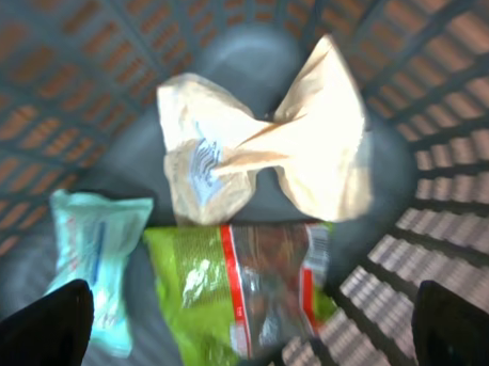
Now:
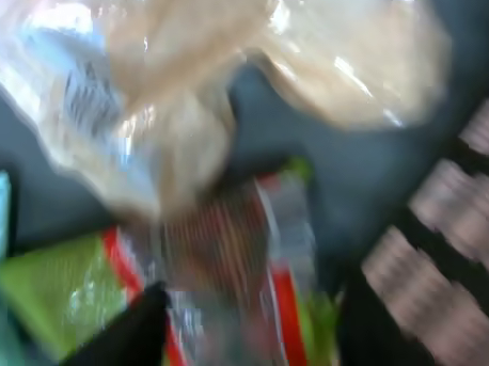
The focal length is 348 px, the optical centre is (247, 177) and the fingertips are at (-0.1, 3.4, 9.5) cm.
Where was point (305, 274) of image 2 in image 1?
[319, 275]
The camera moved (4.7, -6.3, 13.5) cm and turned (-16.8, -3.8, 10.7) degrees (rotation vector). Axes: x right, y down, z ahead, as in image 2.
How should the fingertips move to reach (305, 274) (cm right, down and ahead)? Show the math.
In image 1: (319, 275)
Lens distortion: small
With the camera's turn undone = (319, 275) rotated by (16.8, 3.8, -10.7) degrees = (348, 155)
Disparity in y = 155 − 274 = -119 px
Pixels from centre = 155 − 177 = -22 px
Depth = (focal length × move down − pixels from centre × move ahead) ÷ disparity = (348 × (-6.3) − (-22) × 13.5) ÷ (-119) = (-2192.4 − (-297)) ÷ (-119) = -1895.4 ÷ (-119) = 15.9 cm
Right of the camera = (x − centre x) × depth ÷ focal length = (305 − 247) × 15.9 ÷ 348 = 2.6 cm
Down from the camera = (y − centre y) × depth ÷ focal length = (274 − 177) × 15.9 ÷ 348 = 4.4 cm
Offset = (right, down, depth) − fingertips = (2.6, 4.4, 15.9) − (-0.1, 3.4, 9.5) = (2.7, 1.0, 6.4) cm
Is that point where the fingertips would close? no
